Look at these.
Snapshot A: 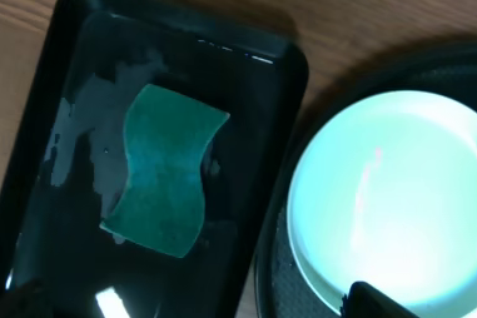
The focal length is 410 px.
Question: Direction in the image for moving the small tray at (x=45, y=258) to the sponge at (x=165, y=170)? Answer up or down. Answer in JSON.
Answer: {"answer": "up"}

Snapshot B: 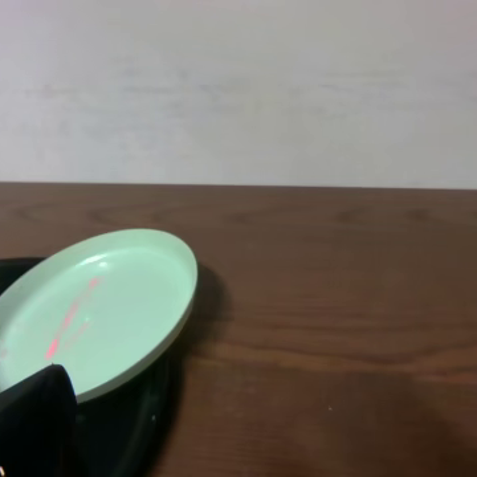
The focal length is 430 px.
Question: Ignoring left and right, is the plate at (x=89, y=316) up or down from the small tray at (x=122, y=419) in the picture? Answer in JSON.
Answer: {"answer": "up"}

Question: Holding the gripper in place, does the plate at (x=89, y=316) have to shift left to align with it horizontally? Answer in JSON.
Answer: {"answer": false}

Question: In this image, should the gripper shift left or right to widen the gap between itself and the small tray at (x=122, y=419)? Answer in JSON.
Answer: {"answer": "right"}

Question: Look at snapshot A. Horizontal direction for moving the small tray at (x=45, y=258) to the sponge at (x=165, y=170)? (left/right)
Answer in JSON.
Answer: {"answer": "right"}

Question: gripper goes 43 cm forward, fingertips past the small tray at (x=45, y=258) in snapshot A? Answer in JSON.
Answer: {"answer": true}

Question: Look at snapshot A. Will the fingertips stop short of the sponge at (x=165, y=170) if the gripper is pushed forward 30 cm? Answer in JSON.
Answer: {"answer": false}

